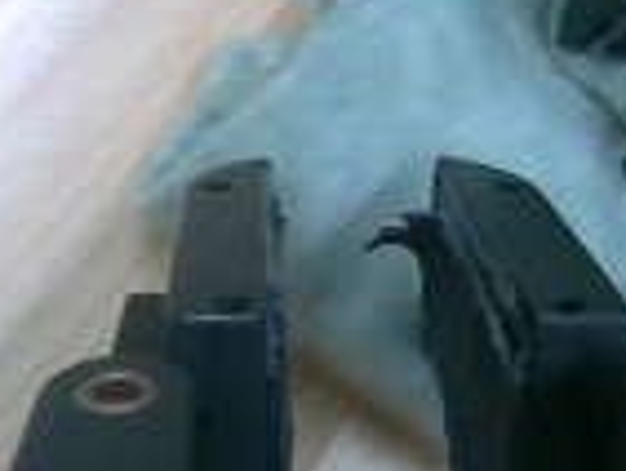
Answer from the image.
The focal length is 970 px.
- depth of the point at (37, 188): 0.124 m
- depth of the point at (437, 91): 0.111 m
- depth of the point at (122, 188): 0.126 m
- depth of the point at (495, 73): 0.115 m
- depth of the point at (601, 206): 0.118 m
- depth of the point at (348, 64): 0.108 m
